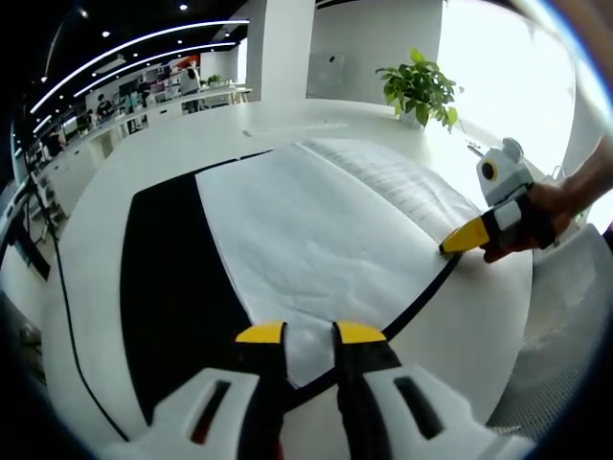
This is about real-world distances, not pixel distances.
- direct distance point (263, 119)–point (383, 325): 596 millimeters.
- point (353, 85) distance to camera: 2390 millimeters.
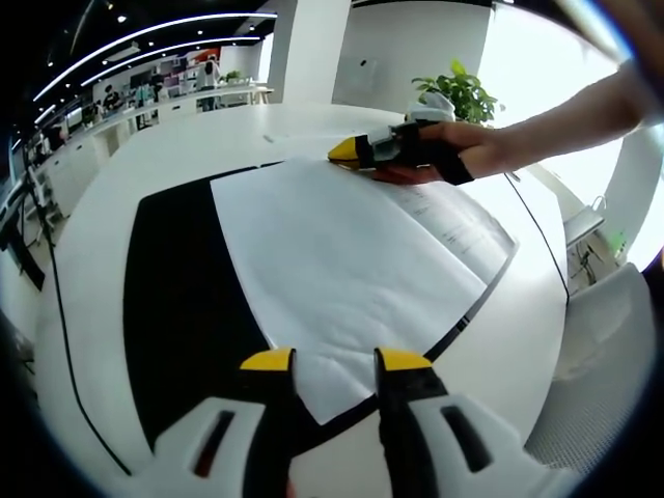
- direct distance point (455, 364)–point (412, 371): 77 millimeters.
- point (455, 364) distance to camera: 127 millimeters.
